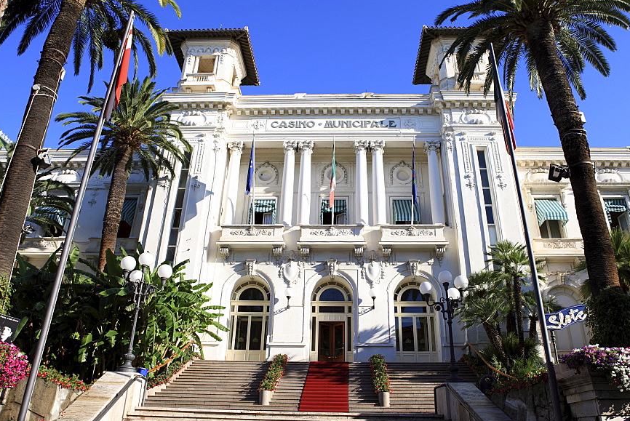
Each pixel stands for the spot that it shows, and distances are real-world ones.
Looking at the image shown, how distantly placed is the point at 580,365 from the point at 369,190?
68.4 ft

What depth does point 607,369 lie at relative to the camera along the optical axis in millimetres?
9245

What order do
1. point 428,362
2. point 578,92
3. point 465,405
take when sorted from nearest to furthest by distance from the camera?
1. point 465,405
2. point 578,92
3. point 428,362

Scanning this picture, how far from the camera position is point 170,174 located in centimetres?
2816

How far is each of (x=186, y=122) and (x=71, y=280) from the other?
14.0 meters

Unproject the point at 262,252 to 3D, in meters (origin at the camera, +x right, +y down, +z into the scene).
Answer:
(-2.78, 2.26, 27.13)

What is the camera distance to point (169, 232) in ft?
87.6

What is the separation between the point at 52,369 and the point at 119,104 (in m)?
13.3

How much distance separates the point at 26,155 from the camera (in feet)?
44.9

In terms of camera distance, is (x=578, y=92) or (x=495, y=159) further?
(x=495, y=159)

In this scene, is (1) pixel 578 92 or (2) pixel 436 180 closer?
(1) pixel 578 92

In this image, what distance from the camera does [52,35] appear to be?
1531cm

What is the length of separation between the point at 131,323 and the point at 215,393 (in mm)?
4233

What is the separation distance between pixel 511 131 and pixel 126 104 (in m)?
17.6

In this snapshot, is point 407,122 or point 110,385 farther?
point 407,122

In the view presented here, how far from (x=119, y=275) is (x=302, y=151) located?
47.9 ft

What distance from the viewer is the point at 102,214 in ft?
99.3

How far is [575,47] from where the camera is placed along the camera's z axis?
18.3 m

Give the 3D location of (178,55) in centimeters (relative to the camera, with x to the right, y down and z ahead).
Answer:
(-908, -1033, 3366)

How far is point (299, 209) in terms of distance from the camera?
2830 centimetres

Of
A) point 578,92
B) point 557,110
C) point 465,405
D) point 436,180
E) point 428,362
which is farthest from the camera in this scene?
point 436,180

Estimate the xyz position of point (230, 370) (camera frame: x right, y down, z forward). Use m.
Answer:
(-3.49, 6.66, 21.18)

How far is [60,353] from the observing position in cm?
1704
